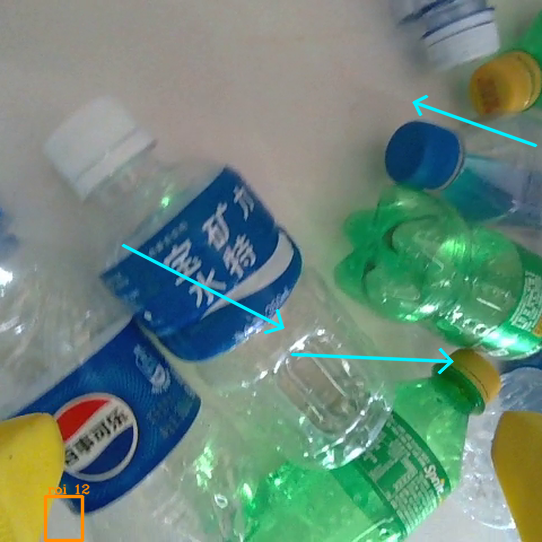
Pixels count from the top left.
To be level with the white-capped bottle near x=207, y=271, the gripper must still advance 5.8 cm.
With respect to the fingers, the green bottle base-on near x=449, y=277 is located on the right.
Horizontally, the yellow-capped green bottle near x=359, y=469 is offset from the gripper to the right.
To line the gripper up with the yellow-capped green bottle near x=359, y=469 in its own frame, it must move 8.6 cm down.
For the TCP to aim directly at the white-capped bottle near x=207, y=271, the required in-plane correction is 2.2 cm to the left and 1.0 cm up.
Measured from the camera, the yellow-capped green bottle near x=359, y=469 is 18.8 cm away.
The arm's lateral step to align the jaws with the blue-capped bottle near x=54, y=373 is 7.0 cm to the left.
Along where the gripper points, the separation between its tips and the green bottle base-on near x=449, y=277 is 10.3 cm.
